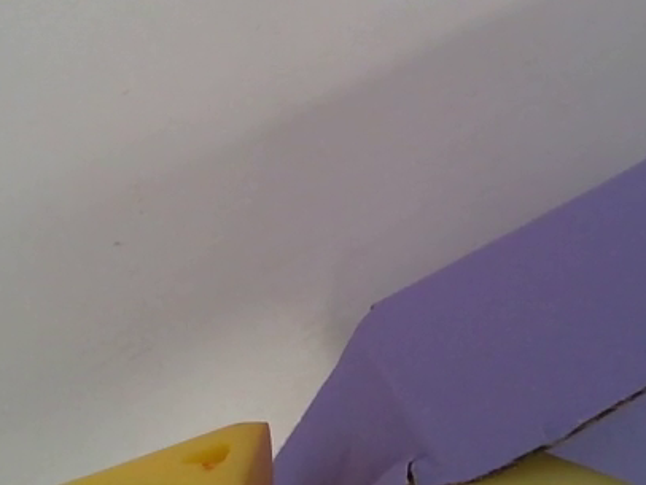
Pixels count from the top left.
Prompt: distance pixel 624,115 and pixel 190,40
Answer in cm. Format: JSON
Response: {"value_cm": 16.2}

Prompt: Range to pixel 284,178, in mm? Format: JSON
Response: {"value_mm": 226}

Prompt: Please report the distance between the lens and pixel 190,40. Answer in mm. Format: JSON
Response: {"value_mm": 233}

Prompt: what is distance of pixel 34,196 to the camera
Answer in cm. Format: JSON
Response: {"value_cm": 23.2}

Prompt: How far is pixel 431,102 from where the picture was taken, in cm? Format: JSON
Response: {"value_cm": 22.5}

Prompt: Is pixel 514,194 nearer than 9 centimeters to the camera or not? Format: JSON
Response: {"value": false}

